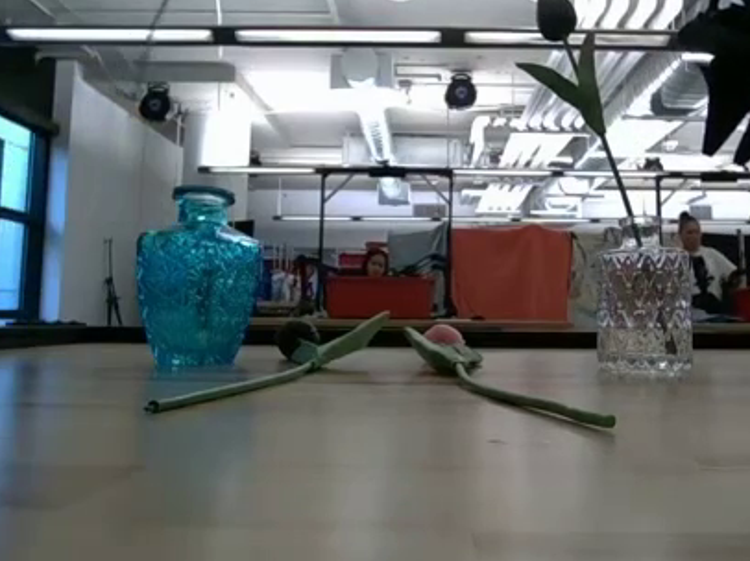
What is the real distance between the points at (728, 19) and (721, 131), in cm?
10.2
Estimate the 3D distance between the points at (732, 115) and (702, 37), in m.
0.077
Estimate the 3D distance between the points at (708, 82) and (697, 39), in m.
0.061
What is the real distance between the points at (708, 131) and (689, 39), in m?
0.092
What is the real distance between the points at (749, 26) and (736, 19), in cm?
1.5
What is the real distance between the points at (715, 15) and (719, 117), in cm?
9.3
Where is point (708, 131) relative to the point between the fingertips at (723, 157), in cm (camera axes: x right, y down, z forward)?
-2.1, -2.1, -1.6
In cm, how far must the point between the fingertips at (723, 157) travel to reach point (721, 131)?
3.9
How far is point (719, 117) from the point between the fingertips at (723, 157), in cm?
4.7
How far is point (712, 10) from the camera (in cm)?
54.0
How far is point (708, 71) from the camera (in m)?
0.520
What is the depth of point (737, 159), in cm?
56.8
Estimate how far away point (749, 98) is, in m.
0.504
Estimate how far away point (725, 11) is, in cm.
53.7
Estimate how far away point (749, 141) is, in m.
0.561
